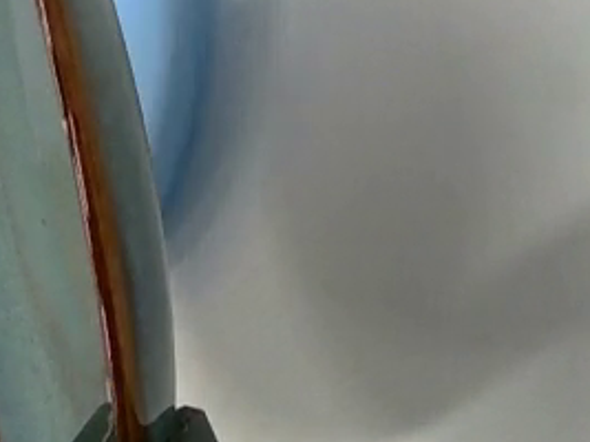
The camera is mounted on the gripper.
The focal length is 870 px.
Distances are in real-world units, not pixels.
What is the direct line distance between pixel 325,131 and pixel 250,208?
1.7 inches
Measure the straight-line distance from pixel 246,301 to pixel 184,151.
2.7 inches
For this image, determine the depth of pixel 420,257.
9.8 inches
